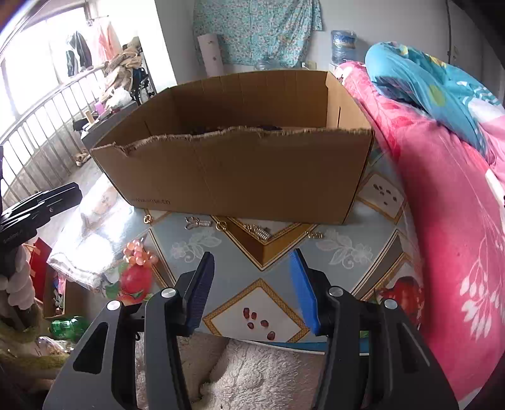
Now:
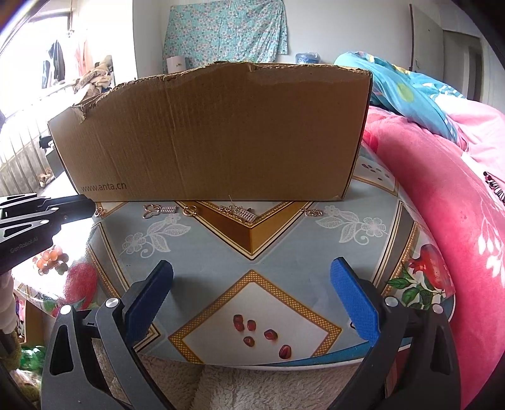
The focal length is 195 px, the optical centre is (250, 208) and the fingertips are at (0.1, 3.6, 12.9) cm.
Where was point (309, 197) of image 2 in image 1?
[315, 221]
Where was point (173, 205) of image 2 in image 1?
[209, 219]
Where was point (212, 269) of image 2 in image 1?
[233, 275]
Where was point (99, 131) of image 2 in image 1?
[141, 166]
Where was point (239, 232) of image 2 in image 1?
[256, 247]
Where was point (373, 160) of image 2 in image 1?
[387, 177]
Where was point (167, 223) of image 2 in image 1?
[204, 235]
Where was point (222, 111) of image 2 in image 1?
[241, 162]
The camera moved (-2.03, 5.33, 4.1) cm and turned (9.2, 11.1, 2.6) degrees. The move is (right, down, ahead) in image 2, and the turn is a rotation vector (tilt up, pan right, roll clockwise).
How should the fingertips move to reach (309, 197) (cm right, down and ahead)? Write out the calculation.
Same point in image 1: (315, 221)
Lens distortion: small
With the camera's turn undone = (315, 221) rotated by (-9.2, -11.1, -2.6) degrees = (277, 250)
Disparity in y = 250 − 197 = 53 px
Pixels from centre = 250 − 208 = 42 px
Depth = (focal length × move down − pixels from centre × move ahead) ÷ disparity = (195 × 5.33 − 42 × 4.1) ÷ 53 = (1039.35 − 172.2) ÷ 53 = 867.15 ÷ 53 = 16.4 cm
Right of the camera ≈ 5.2 cm
Down from the camera ≈ -1.0 cm
Offset = (right, down, depth) − fingertips = (5.2, -1.0, 16.4) − (0.1, 3.6, 12.9) = (5.1, -4.6, 3.5) cm
Between the fingers? no
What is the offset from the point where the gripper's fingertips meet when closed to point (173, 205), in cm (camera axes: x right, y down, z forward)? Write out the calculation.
Same point in image 1: (209, 219)
Lens distortion: small
With the camera's turn undone = (209, 219) rotated by (-9.2, -11.1, -2.6) degrees = (167, 256)
Disparity in y = 256 − 205 = 51 px
Pixels from centre = 256 − 208 = 48 px
Depth = (focal length × move down − pixels from centre × move ahead) ÷ disparity = (195 × 5.33 − 48 × 4.1) ÷ 51 = (1039.35 − 196.8) ÷ 51 = 842.55 ÷ 51 = 16.5 cm
Right of the camera ≈ -6.8 cm
Down from the camera ≈ -0.3 cm
Offset = (right, down, depth) − fingertips = (-6.8, -0.3, 16.5) − (0.1, 3.6, 12.9) = (-6.9, -3.9, 3.6) cm
Between the fingers? no
